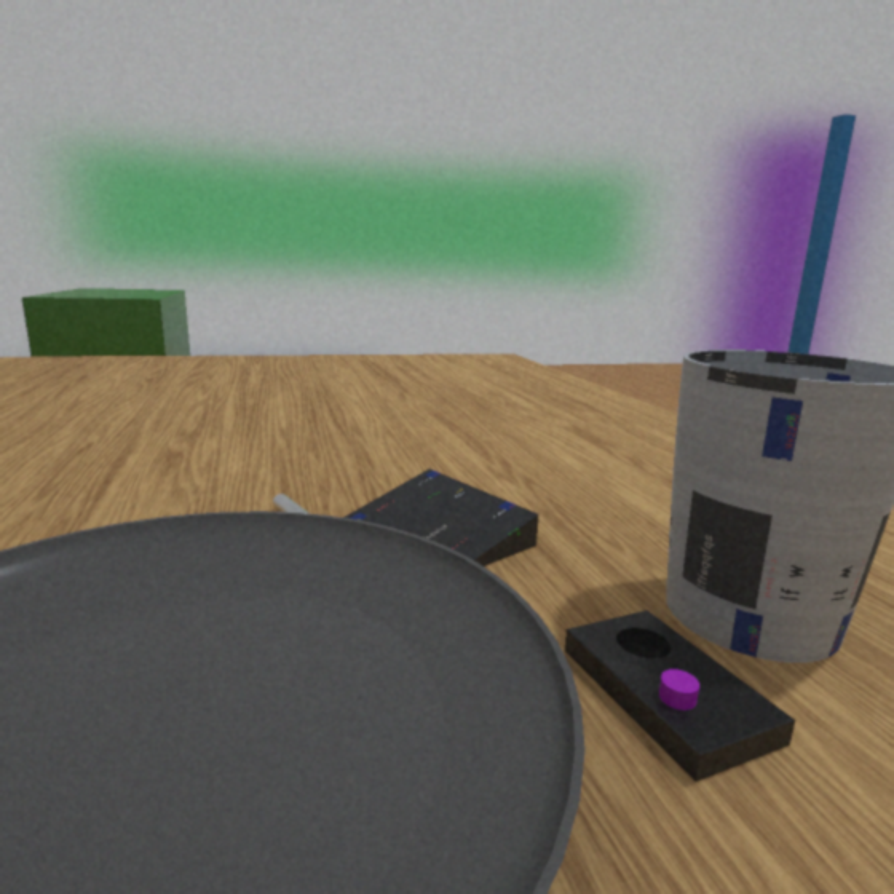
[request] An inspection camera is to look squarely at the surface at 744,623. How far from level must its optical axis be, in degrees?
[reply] 5
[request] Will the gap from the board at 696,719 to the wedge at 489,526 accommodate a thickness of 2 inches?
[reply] Yes.
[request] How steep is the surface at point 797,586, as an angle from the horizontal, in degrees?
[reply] 86
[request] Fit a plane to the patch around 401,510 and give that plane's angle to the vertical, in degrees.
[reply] 75
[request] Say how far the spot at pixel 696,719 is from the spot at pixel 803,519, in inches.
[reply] 3
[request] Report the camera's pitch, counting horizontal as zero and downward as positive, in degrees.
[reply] 16
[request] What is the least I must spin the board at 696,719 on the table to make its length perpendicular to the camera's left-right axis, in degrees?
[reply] 24
